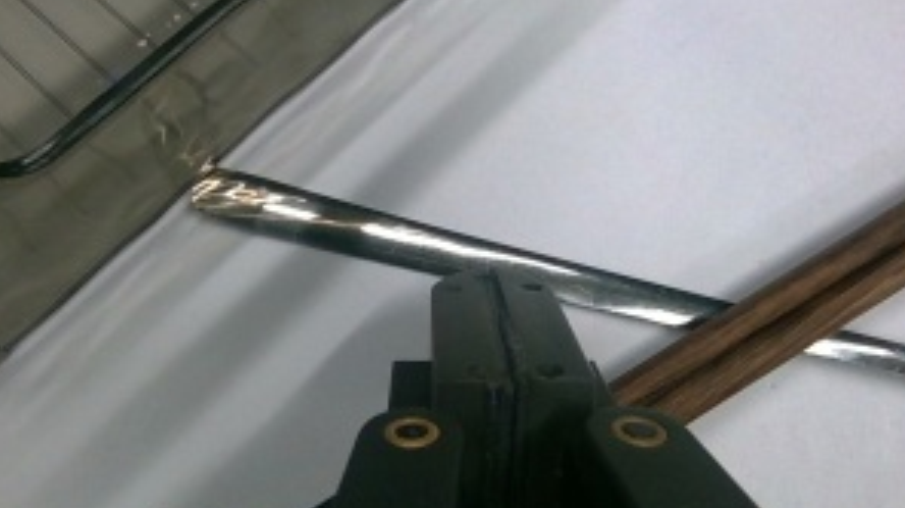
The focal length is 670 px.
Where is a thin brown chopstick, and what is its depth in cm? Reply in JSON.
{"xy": [845, 280], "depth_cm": 11.6}
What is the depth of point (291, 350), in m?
0.114
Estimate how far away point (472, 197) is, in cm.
12.3
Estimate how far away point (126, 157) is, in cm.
10.1
